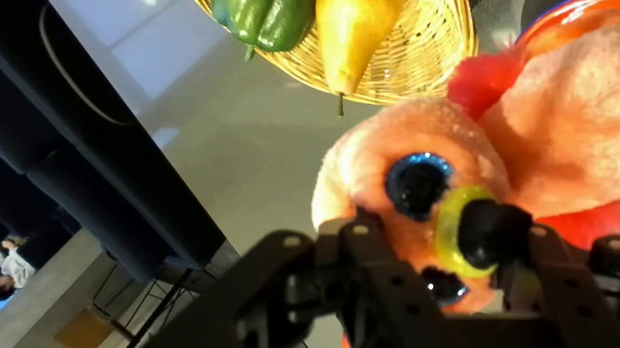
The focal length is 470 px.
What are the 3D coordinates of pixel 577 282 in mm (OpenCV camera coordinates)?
(56, 23, 95)

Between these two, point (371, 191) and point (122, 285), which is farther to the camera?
point (122, 285)

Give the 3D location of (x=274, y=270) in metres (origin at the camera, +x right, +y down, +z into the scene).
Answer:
(-0.008, 0.022, 0.107)

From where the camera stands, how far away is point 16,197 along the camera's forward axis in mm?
4378

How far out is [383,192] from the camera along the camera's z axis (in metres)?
0.143

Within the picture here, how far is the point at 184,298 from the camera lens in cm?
444.0

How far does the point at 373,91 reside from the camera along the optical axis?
0.391 meters

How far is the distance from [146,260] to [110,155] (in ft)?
1.918

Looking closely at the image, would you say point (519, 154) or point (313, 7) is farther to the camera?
point (313, 7)

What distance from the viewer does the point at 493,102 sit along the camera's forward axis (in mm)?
179

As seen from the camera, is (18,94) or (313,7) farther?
(18,94)

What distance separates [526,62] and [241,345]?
0.147m

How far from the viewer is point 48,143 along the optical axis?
6.836 feet

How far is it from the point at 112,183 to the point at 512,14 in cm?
212.8

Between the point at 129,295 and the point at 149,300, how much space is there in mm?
231

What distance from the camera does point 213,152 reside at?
2.407 feet

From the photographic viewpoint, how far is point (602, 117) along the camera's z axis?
14.7 cm

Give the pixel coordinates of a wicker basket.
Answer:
(451, 54)
